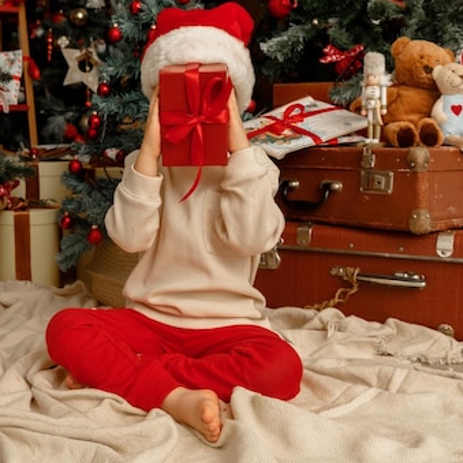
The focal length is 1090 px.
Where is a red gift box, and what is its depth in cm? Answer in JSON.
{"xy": [194, 115], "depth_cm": 189.1}
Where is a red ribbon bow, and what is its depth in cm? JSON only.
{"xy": [197, 116], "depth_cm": 188.9}
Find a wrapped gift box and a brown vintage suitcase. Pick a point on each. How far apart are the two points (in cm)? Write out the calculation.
Wrapped gift box: pixel (303, 127), depth ≈ 244.4 cm
Brown vintage suitcase: pixel (430, 279), depth ≈ 225.0 cm
Difference across the image ≈ 39.9 cm
Depth difference = 244.4 - 225.0 = 19.4 cm
Total distance = √(difference across the image² + depth difference²) = √(39.9² + 19.4²) = 44.4 cm
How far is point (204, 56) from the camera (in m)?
1.932
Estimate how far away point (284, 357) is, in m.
1.873
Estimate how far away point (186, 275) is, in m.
1.981
